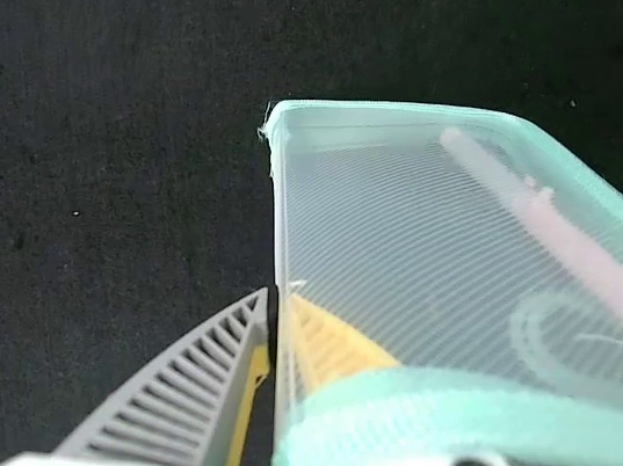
Distance from camera to pixel (186, 33): does it exceed 100 millimeters? -> Yep
Taking depth into account, what's the distance between pixel (541, 130) and pixel (153, 19)? Reply in plain English. -> Roughly 169 millimeters.
Please verify whether the lens is less than 100 millimeters from pixel (153, 19). -> Nope
Quick one: depth of pixel (40, 87)? Reply in plain English. -> Pixel (40, 87) sits about 221 millimeters away.
Depth to pixel (219, 244), please. Reply in plain English. -> I'd say 239 millimeters.
Pixel (204, 26) — depth? Reply in plain English. -> Approximately 215 millimeters.
Depth of pixel (541, 130) from the viewer? Reply in plain English. -> Its depth is about 226 millimeters.
how far is pixel (602, 147) from pixel (186, 33) in real life
Reply in plain English. -> It comes to 182 millimeters.
